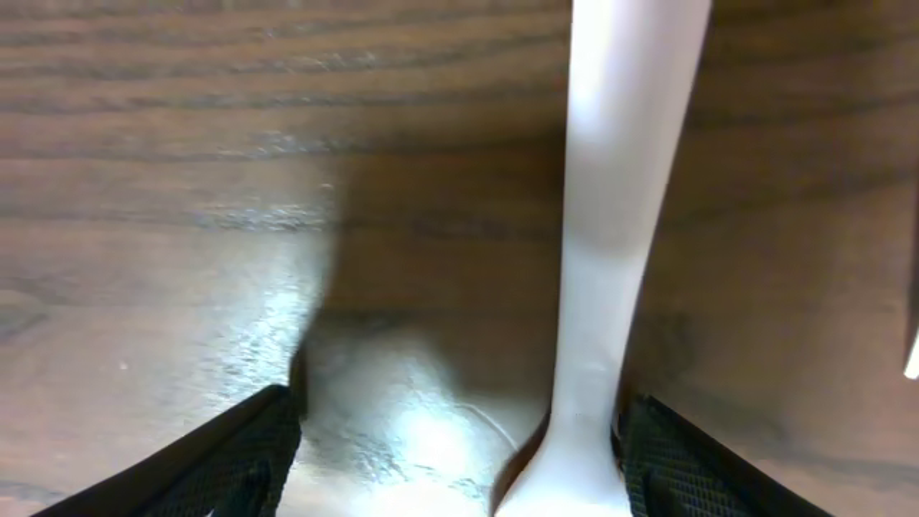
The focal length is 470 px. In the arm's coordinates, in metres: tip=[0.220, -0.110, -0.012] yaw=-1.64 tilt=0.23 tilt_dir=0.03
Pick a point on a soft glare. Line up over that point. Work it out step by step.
Soft glare: pixel (417, 430)
Going straight down, the gripper lands at: (455, 414)
Gap right in the image ≈ -0.009 m
Gap up in the image ≈ -0.005 m
Image right, in the arm's axes = (cos(yaw), sin(yaw)) = (cos(-1.64), sin(-1.64)) = (-0.069, -0.998)
Image up, in the arm's axes = (-sin(yaw), cos(yaw)) = (0.998, -0.069)
Move = gap right × image right + gap up × image up = -0.009 × (-0.069, -0.998) + (-0.005) × (0.998, -0.069) = (-0.004, 0.009) m
Target = tip + move = (0.220, -0.110) + (-0.004, 0.009) = (0.216, -0.101) m
Length of the move = √((-0.004)² + 0.009²) = 0.010 m
Lined up before the move (within 0.02 m)? 0.010 < 0.02, so yes
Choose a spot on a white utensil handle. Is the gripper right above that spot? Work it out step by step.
White utensil handle: pixel (618, 171)
Going straight down, the gripper lands at: (455, 414)
Gap right in the image ≈ 0.030 m
Gap up in the image ≈ 0.051 m
Image right, in the arm's axes = (cos(yaw), sin(yaw)) = (cos(-1.64), sin(-1.64)) = (-0.069, -0.998)
Image up, in the arm's axes = (-sin(yaw), cos(yaw)) = (0.998, -0.069)
Move = gap right × image right + gap up × image up = 0.030 × (-0.069, -0.998) + 0.051 × (0.998, -0.069) = (0.049, -0.033) m
Target = tip + move = (0.220, -0.110) + (0.049, -0.033) = (0.269, -0.143) m
Length of the move = √(0.049² + (-0.033)²) = 0.059 m
Lined up (within 0.02 m)? 0.059 ≥ 0.02, so no
